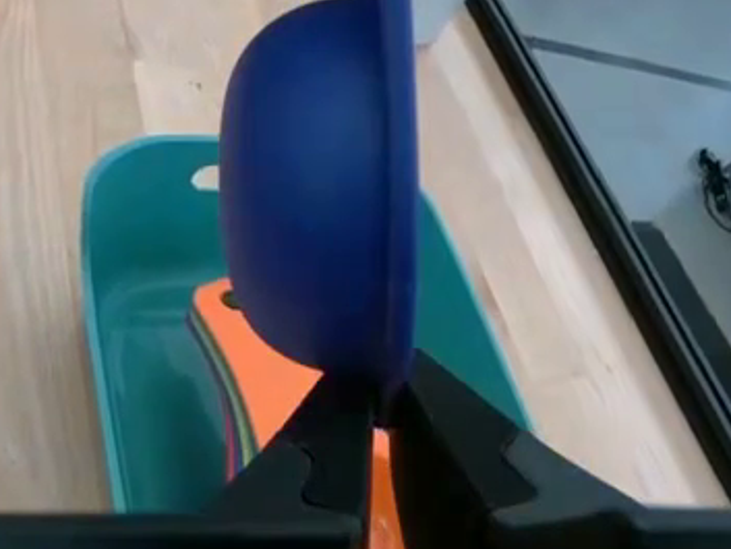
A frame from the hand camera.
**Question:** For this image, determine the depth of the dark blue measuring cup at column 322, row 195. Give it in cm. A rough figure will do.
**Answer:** 9 centimetres

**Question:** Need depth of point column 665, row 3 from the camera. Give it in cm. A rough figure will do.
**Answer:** 328 centimetres

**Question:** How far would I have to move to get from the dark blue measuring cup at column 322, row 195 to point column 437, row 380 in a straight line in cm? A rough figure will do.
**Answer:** 3 centimetres

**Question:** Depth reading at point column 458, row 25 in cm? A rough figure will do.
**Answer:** 53 centimetres

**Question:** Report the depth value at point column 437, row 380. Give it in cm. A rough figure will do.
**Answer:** 9 centimetres

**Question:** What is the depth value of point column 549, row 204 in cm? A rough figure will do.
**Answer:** 46 centimetres

